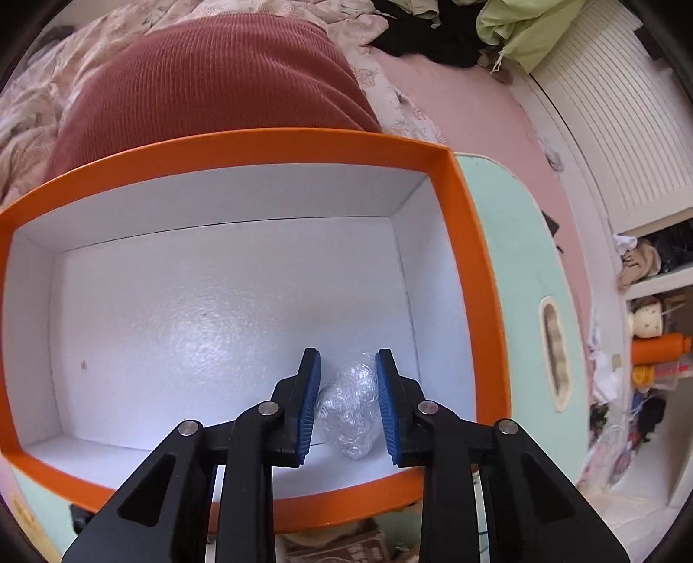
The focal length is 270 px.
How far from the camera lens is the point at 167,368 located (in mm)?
107

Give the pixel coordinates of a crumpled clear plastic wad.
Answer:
(349, 412)

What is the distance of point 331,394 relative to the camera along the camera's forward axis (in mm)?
119

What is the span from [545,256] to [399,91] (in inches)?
15.99

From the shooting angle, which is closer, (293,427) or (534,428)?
(293,427)

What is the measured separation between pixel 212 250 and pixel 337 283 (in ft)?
0.220

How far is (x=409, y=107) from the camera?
1.217ft

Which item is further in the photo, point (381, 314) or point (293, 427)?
point (381, 314)

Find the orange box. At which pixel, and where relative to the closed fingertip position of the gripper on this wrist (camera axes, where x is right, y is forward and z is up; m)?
(472, 243), offset (0.050, -0.036, 0.053)

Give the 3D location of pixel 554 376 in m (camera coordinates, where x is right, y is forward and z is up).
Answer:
(0.190, 0.178, -0.078)

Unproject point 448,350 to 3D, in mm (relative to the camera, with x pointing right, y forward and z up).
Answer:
(48, 115, -28)

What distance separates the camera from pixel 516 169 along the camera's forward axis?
1.491 ft

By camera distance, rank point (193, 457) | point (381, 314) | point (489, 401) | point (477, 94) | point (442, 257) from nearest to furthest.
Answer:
point (193, 457)
point (489, 401)
point (442, 257)
point (381, 314)
point (477, 94)

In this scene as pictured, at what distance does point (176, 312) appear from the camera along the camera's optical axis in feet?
0.372

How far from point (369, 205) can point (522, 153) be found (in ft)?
2.028

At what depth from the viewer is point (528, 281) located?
0.590 feet

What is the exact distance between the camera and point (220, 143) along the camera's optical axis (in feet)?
0.260

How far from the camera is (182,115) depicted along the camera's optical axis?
113 millimetres

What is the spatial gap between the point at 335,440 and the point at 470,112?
64.3 cm
